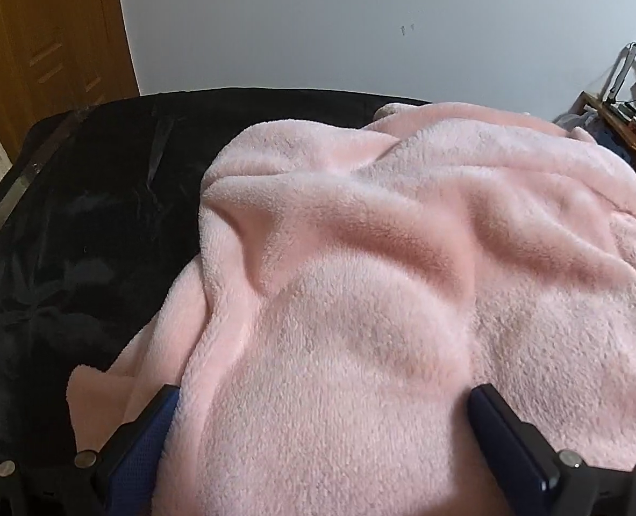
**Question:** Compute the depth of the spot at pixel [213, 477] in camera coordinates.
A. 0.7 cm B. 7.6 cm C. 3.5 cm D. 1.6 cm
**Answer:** B

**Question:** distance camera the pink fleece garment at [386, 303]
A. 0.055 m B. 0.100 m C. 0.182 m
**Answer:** B

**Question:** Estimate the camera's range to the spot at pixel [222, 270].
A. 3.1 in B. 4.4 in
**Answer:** B

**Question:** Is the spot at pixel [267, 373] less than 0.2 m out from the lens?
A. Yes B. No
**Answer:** A

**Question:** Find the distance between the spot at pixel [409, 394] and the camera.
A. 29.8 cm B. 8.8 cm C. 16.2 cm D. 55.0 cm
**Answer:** B

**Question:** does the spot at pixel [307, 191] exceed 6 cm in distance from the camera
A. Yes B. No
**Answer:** A

